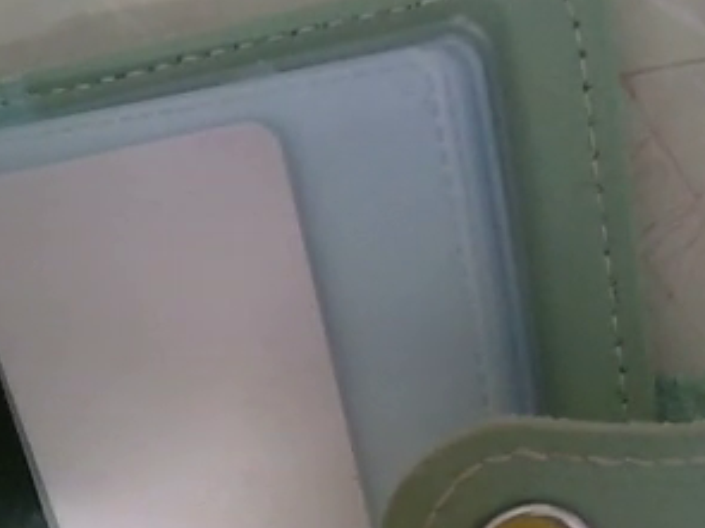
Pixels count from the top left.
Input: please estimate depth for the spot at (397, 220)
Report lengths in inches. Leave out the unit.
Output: 3.4
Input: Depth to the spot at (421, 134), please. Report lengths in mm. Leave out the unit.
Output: 86
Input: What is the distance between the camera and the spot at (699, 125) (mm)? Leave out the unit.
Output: 88
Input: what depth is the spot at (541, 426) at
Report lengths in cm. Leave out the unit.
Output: 6.8
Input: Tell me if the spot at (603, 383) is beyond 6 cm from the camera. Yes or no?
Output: Yes.
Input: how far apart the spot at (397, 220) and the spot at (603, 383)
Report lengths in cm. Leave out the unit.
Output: 2.6
